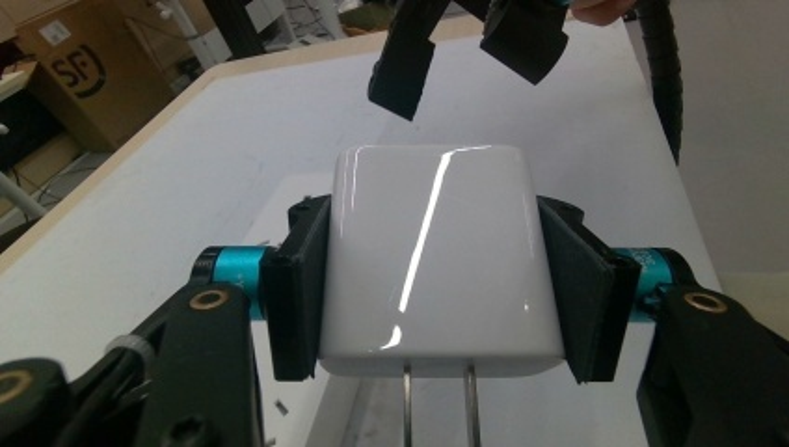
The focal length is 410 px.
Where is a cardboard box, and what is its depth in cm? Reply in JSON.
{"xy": [80, 75], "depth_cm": 202.6}
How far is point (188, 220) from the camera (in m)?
0.324
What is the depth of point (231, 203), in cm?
32.3
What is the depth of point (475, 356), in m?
0.067
